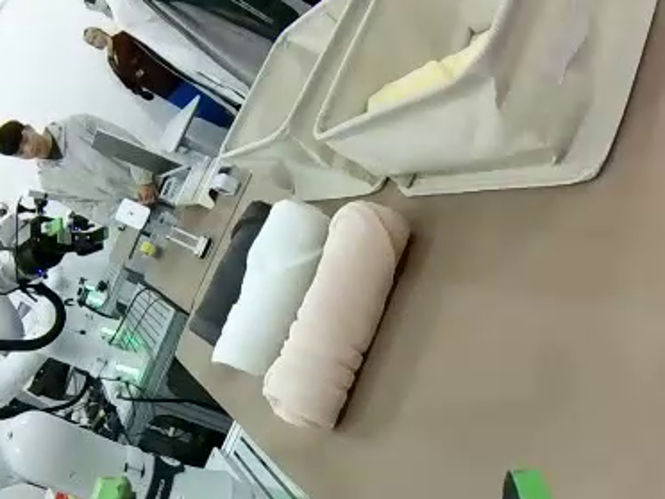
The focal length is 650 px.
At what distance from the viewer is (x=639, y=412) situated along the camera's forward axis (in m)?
0.322

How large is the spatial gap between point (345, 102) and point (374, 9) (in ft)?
0.354

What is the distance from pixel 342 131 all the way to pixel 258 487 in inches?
25.47

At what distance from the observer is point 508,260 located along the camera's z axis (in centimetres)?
48.3

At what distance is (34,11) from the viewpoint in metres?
4.160

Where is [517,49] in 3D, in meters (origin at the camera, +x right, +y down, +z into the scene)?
(0.119, -0.132, 0.397)

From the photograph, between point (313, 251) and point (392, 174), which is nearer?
point (392, 174)

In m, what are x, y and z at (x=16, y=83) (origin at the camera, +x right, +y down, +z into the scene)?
(-2.211, -1.228, 4.110)

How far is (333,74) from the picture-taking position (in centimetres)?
68.0

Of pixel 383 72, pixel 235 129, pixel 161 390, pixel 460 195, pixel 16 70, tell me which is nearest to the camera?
pixel 460 195

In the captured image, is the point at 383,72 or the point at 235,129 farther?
the point at 235,129

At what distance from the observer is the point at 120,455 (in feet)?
3.161

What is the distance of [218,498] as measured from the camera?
3.322 feet

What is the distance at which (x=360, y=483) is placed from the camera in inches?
20.23

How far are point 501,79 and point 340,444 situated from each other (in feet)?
1.140

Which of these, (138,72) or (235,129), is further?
(138,72)

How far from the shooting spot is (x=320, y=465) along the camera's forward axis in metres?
0.581

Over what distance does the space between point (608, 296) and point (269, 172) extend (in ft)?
1.961

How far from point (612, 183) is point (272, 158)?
1.579ft

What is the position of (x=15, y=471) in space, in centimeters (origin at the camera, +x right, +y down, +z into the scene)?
(-47.1, 31.6, 83.3)

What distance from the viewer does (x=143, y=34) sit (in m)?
2.226

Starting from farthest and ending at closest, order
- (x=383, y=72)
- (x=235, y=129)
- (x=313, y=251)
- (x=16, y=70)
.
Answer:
1. (x=16, y=70)
2. (x=235, y=129)
3. (x=313, y=251)
4. (x=383, y=72)

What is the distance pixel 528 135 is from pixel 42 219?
91.6 centimetres
